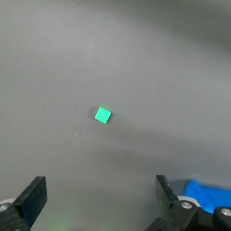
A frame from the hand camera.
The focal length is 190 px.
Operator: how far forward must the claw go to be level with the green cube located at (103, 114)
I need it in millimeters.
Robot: 408
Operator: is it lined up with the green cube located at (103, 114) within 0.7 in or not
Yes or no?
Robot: no
